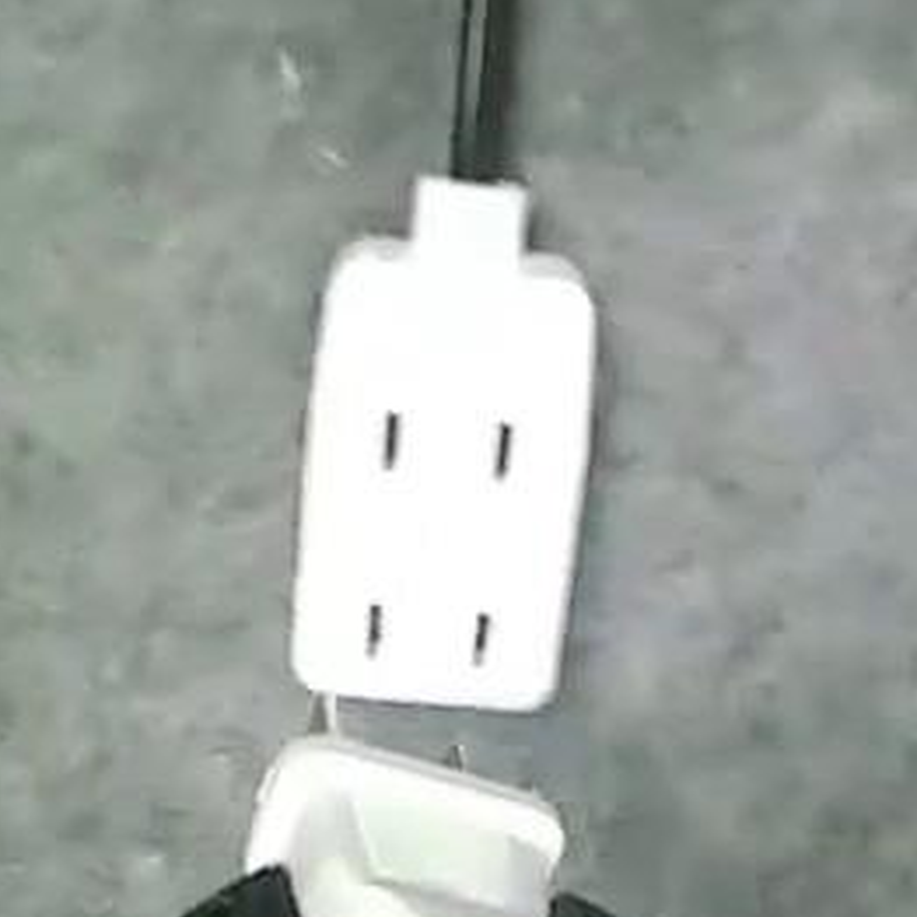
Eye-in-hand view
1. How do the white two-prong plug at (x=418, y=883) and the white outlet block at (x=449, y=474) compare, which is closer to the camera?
Looks like the white two-prong plug.
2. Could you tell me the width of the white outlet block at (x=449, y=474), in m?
0.030 metres wide.
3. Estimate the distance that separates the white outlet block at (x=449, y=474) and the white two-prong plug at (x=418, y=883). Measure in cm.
5.8 centimetres
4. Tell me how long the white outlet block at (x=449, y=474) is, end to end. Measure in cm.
I'd guess 5.6 centimetres.
